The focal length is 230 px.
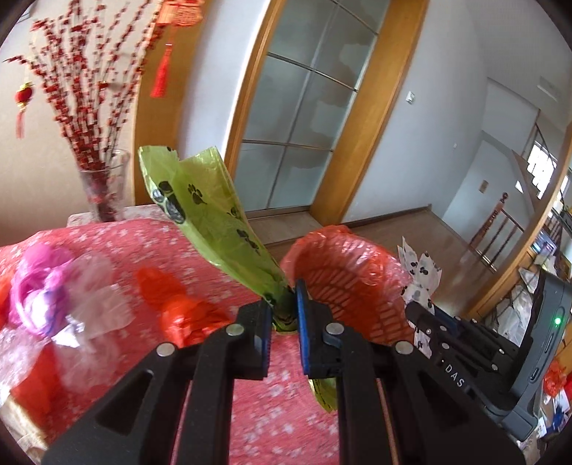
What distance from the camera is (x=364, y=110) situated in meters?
1.337

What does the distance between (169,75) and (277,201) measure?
1.240 metres

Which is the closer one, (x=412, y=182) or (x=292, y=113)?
(x=292, y=113)

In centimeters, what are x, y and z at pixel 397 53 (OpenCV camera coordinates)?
(73.8, -117.6, 99.8)

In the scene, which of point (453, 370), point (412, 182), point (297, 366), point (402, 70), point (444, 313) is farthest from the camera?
point (412, 182)

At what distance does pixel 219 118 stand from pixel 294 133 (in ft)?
2.350

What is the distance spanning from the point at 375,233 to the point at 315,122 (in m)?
1.223

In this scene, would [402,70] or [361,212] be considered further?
[361,212]

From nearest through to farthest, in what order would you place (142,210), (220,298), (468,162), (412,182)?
1. (220,298)
2. (142,210)
3. (412,182)
4. (468,162)

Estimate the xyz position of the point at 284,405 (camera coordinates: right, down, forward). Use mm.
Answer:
(-1, 168, 173)

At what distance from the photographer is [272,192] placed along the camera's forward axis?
62.61 inches

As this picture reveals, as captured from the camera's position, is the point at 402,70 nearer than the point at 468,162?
Yes

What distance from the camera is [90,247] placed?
0.721ft

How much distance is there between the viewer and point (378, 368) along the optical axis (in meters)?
0.063

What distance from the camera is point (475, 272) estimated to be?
7.548ft

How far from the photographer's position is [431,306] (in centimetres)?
17.7

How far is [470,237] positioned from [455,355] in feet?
16.245

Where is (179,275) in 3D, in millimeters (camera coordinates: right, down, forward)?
(-132, 53, 256)

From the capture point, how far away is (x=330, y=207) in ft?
5.694

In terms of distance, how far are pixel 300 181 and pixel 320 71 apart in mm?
824

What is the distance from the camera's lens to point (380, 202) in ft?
6.649

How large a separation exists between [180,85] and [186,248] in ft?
1.954

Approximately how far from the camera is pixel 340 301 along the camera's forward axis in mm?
509
